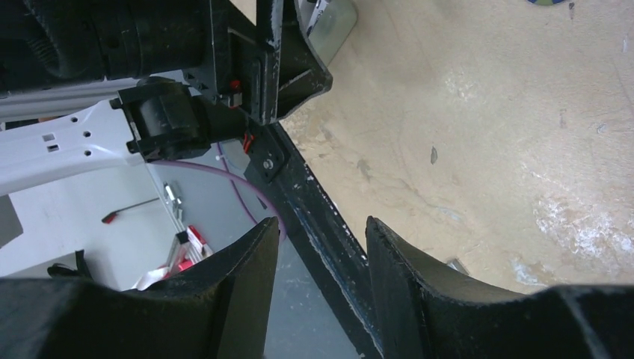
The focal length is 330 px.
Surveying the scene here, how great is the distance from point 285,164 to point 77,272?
8.046 feet

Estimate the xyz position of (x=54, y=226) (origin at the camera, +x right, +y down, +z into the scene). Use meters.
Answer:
(-1.866, 0.299, 2.232)

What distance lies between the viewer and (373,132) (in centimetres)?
30.5

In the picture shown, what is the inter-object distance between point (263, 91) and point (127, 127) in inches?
8.03

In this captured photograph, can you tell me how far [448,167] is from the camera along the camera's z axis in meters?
0.262

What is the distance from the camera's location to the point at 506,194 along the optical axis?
0.770ft

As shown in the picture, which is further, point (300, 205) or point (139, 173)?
point (139, 173)

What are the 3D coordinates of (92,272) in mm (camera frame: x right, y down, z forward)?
(-1607, 617, 2235)

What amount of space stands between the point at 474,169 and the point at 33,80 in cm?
27.2

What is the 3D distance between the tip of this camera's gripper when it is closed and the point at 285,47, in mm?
133

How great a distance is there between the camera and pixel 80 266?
2.195 metres

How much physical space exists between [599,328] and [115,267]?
2804 millimetres

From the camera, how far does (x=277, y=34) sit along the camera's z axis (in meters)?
0.183

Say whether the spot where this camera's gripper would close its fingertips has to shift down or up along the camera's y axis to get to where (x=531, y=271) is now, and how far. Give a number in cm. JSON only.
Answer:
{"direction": "down", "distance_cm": 3.8}

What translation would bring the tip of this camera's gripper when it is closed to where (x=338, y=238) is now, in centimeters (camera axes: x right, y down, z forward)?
(2.0, 3.8, 23.6)

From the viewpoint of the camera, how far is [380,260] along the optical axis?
0.114 metres

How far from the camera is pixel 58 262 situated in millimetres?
2150

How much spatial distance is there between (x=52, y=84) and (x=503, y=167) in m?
0.275

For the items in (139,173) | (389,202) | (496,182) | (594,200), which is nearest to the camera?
(594,200)

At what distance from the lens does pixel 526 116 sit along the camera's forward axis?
211 mm

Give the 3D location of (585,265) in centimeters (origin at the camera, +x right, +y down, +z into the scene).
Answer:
(17.3, 5.4, 21.1)

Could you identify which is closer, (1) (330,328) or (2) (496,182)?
(2) (496,182)

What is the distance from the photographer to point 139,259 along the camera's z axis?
2403 millimetres

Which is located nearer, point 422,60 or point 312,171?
point 422,60

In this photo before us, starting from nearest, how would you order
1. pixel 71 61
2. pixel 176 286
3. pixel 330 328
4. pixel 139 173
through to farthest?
pixel 176 286, pixel 71 61, pixel 330 328, pixel 139 173

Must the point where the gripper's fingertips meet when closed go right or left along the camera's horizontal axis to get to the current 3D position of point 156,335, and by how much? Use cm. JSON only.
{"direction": "left", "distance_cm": 2.2}

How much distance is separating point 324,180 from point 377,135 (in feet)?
0.324
